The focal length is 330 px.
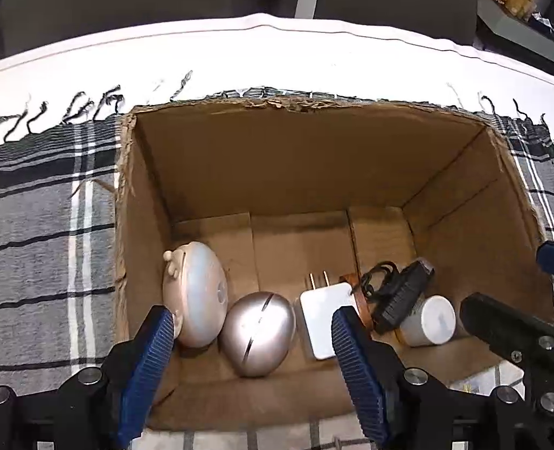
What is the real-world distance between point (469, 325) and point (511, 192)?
11.8 cm

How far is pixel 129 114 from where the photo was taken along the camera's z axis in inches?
5.72

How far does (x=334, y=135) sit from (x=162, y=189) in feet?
0.398

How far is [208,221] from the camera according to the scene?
27.7cm

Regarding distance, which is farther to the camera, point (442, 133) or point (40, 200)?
point (40, 200)

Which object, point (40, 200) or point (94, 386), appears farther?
point (40, 200)

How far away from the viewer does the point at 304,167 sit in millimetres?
224

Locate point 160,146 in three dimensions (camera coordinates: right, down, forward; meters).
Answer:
(-0.065, -0.045, 0.175)

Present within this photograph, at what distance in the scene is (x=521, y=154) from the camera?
1.359ft

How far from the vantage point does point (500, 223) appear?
19.6 centimetres

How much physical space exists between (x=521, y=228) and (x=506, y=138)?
0.346 m

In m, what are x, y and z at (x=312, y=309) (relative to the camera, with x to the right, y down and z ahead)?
(0.028, 0.064, 0.249)

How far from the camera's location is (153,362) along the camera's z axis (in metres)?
0.091

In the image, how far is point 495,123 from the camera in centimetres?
43.0

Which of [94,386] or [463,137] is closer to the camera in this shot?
[94,386]

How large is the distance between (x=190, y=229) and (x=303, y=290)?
0.355 ft

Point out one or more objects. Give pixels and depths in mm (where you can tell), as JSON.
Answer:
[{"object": "white round jar", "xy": [431, 321], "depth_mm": 236}, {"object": "round cream night light", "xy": [195, 299], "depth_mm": 188}, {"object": "open cardboard box", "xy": [310, 154], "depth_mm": 209}, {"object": "cord", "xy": [400, 294]}, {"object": "white plug charger", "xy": [325, 318]}]

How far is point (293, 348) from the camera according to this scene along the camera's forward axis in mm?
252
